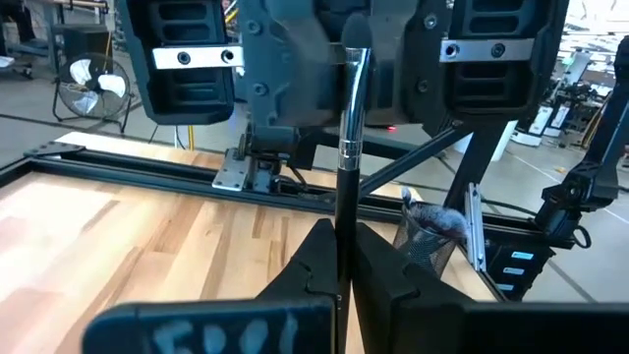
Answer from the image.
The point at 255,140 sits 20.3 in from the camera.
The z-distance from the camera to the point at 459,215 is 14.6 in.
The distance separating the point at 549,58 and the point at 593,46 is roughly 223.3 in.
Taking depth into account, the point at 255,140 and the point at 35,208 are 12.2 in apart.
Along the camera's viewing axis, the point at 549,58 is 5.3 in out.
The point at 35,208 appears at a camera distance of 16.7 in.
